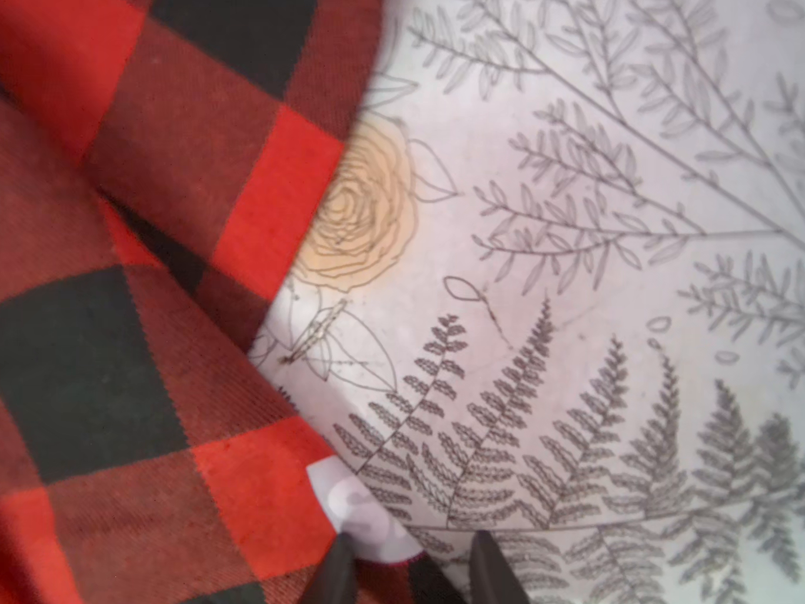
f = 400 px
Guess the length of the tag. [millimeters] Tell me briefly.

Measured along its longest side, the tag is about 29 mm.

